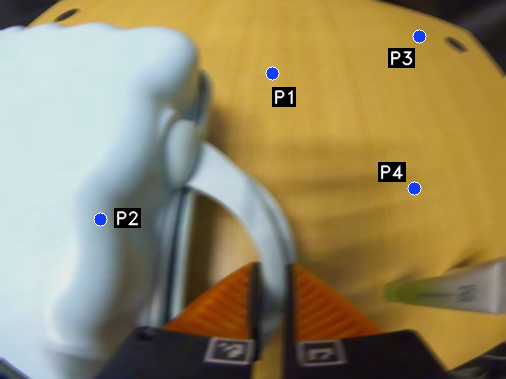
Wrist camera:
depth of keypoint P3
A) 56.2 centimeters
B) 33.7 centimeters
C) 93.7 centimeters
B)
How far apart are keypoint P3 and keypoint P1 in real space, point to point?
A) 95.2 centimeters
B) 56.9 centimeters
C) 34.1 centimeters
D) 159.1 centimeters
C)
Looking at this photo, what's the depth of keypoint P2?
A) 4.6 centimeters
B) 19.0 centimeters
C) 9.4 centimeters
C)
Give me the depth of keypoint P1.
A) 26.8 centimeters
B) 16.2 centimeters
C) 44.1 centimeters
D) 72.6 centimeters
A)
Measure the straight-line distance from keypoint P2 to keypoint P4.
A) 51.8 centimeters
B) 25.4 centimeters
B)
